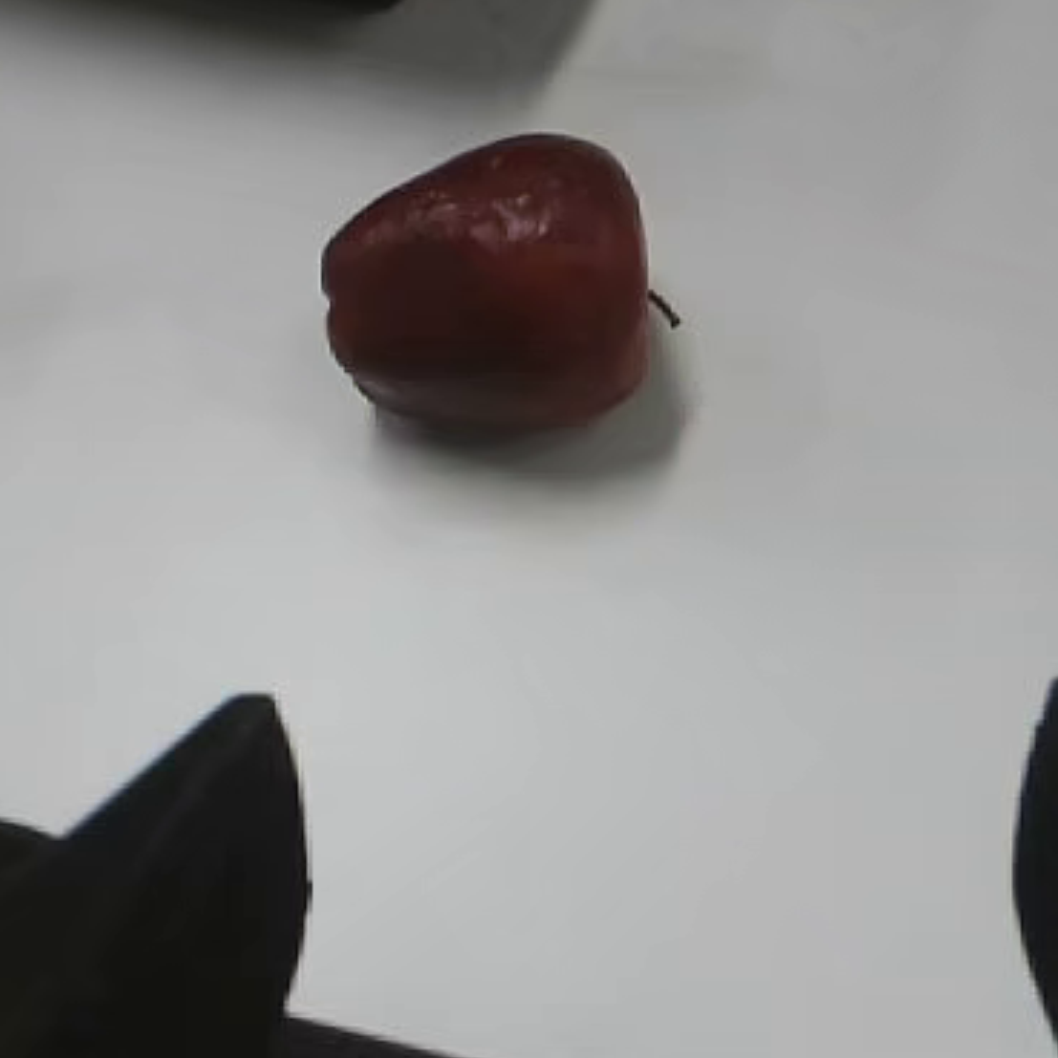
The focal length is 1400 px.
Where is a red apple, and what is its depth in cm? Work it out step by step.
Pixel: (488, 282)
Edge pixels: (333, 352), (647, 250)
Apparent span = √((647 − 333)² + (352 − 250)²) = 330 px
Real span ≈ 7.9 cm
Depth = focal length × real span / apparent span = 1400 × 7.9 / 330 = 33.5 cm
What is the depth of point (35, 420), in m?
0.367
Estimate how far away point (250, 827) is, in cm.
10.7
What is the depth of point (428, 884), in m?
0.317
